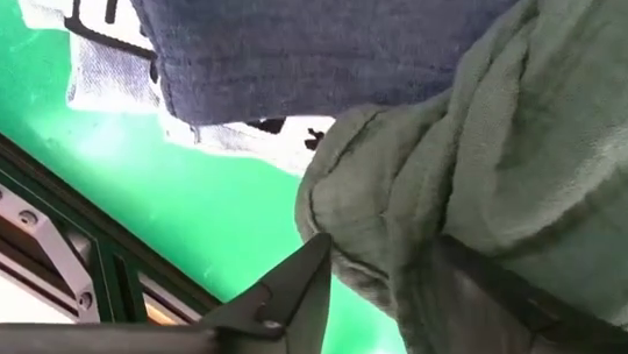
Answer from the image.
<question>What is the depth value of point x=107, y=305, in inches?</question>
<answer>In this image, the depth of point x=107, y=305 is roughly 8.4 inches.</answer>
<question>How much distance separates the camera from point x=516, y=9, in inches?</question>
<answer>From the lens, point x=516, y=9 is about 3.6 inches away.</answer>
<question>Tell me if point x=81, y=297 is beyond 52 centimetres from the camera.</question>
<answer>No.</answer>
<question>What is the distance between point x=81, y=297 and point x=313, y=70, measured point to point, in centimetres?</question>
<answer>The actual distance between point x=81, y=297 and point x=313, y=70 is close to 18.9 centimetres.</answer>
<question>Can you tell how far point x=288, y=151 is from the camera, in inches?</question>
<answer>Seen from the camera, point x=288, y=151 lies at a depth of 5.9 inches.</answer>
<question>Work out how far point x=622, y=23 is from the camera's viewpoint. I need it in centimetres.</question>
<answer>The distance between the lens and point x=622, y=23 is 7.4 centimetres.</answer>
